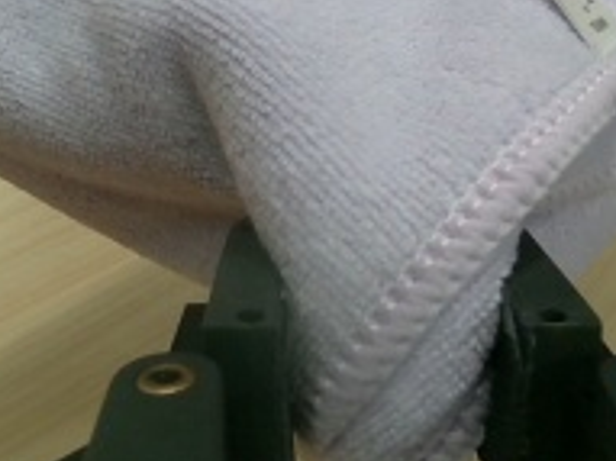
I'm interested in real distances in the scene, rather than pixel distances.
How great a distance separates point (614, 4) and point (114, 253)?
26.6 centimetres

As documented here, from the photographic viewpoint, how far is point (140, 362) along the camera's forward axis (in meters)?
0.073

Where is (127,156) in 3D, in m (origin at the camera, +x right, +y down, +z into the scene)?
(-0.026, -0.011, 0.102)

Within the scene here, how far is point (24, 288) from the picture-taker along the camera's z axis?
311mm

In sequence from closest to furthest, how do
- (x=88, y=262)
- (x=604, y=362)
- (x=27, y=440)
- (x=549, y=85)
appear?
1. (x=604, y=362)
2. (x=549, y=85)
3. (x=27, y=440)
4. (x=88, y=262)

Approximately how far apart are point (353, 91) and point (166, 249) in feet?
0.166

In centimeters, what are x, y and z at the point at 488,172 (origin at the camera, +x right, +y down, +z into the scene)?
(2.2, -0.7, 8.6)

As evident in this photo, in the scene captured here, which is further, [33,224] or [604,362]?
[33,224]

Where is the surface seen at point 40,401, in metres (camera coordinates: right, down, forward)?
(-0.106, 0.067, 0.276)

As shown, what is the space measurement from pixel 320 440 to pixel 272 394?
14mm

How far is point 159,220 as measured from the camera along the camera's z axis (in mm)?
120

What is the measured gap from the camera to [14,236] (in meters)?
0.330

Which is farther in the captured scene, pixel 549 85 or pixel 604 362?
pixel 549 85

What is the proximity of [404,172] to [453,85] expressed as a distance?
0.053ft

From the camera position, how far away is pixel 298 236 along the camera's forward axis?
0.284 ft

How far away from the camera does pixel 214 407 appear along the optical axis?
6.5cm

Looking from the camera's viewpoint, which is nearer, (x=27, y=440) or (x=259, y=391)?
(x=259, y=391)

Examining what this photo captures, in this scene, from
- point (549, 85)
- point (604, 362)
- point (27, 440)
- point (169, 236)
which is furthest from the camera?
point (27, 440)

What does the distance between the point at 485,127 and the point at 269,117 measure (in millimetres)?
28

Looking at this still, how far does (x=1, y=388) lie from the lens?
276 millimetres

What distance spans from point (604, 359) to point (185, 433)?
0.046 metres

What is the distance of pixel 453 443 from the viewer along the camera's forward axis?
8.7 centimetres

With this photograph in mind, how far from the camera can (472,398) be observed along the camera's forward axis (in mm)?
88
